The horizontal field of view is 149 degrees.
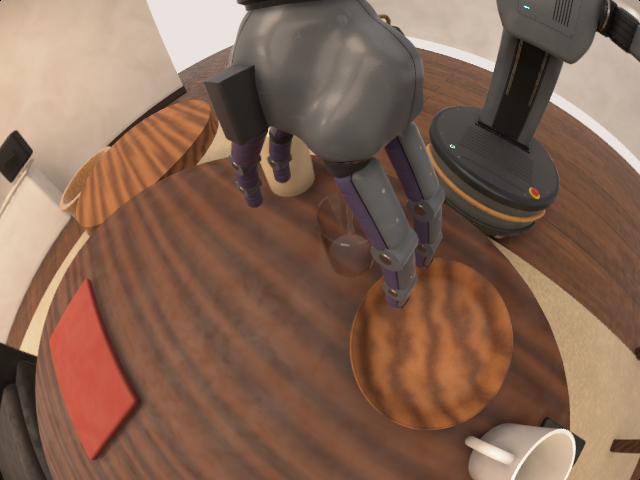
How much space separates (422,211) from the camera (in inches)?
5.73

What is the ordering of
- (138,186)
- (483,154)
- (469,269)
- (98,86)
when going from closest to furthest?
1. (469,269)
2. (138,186)
3. (483,154)
4. (98,86)

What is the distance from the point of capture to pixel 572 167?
0.921m

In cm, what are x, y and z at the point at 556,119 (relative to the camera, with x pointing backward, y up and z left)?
(-121.2, 108.7, -213.4)

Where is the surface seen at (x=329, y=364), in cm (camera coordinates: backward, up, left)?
(-24.1, -13.7, -1.0)

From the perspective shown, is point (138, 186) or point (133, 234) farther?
point (138, 186)

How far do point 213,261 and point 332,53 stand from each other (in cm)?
31.9

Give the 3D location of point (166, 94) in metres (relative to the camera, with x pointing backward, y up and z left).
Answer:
(-1.899, 1.575, 1.662)

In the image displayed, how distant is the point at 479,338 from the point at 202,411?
1.122 ft

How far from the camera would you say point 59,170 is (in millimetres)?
1281

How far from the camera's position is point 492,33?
1597 millimetres

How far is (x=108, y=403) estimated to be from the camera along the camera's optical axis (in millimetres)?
203

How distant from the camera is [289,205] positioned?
360mm

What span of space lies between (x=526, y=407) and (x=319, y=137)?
0.363 meters

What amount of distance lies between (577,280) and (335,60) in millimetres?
1274

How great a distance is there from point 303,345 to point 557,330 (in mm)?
964

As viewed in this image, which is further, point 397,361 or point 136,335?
point 136,335

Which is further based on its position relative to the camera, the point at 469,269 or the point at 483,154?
the point at 483,154

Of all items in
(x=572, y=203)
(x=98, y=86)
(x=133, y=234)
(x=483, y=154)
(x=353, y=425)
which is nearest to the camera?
(x=353, y=425)

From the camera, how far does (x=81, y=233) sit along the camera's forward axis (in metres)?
1.151

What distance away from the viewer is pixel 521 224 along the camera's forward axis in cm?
65.6

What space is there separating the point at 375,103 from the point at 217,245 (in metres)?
0.322

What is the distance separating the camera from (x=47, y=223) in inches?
41.94
